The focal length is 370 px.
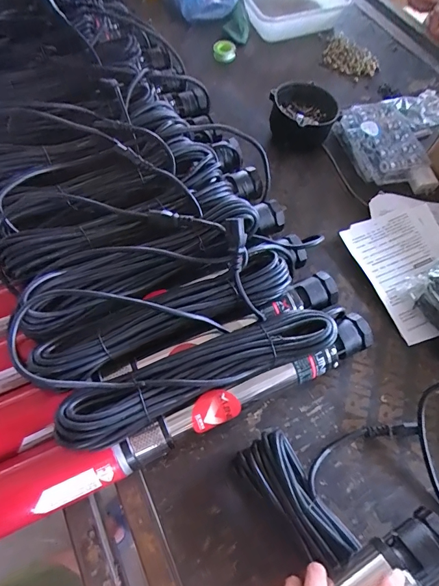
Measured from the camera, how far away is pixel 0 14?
699mm

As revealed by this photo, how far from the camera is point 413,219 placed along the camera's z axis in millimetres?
646

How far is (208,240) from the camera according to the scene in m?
0.52

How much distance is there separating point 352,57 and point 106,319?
0.87 m

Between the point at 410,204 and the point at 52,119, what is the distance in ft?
2.04

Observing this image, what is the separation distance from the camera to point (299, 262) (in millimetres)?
594

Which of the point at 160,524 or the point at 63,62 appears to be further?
the point at 63,62

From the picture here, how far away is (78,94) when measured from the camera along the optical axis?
66.5 cm

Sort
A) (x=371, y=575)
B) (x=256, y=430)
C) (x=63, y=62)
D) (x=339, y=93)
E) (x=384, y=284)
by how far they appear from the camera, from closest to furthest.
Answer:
1. (x=371, y=575)
2. (x=256, y=430)
3. (x=384, y=284)
4. (x=63, y=62)
5. (x=339, y=93)

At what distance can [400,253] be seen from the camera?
0.63 meters

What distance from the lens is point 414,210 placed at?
65.3cm

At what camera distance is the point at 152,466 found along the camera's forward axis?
0.48 meters

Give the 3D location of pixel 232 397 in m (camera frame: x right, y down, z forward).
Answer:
(0.016, 0.132, 0.464)

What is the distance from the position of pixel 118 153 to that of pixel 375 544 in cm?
59.9

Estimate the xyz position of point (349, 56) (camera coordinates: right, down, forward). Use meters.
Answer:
(0.313, -0.571, 0.887)

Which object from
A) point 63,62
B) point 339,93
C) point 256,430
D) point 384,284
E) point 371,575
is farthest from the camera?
point 339,93

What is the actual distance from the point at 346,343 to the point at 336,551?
24.8 cm

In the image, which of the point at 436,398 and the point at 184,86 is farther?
the point at 184,86

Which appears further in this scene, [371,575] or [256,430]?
[256,430]

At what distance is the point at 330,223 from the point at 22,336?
525 mm

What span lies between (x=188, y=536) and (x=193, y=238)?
38.1cm

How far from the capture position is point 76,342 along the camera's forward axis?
0.44m

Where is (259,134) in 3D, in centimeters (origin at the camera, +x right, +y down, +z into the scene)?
(8.2, -32.6, 75.3)
